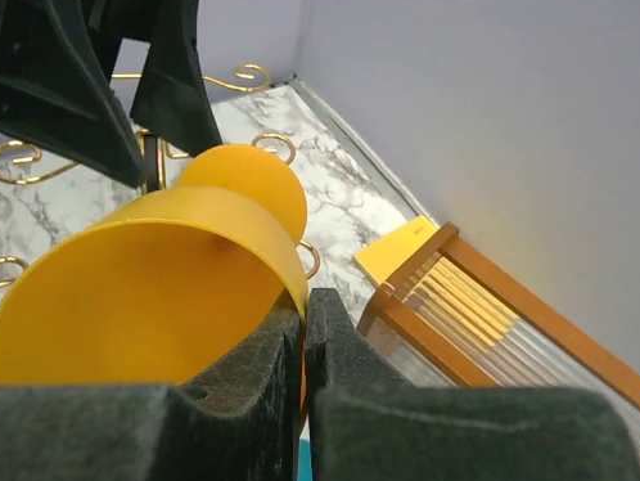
(1) Work out which of the point at (14, 106) and the point at (321, 143) is closer to the camera.
Solution: In the comparison between the point at (14, 106) and the point at (321, 143), the closer to the camera is the point at (14, 106).
(2) depth check: the point at (55, 189) beyond the point at (623, 344)? True or false?
Solution: true
(3) At what distance from the camera does the point at (189, 32) appear? (Unit: inches) A rough figure will do.
Solution: Looking through the camera, the point at (189, 32) is about 13 inches away.
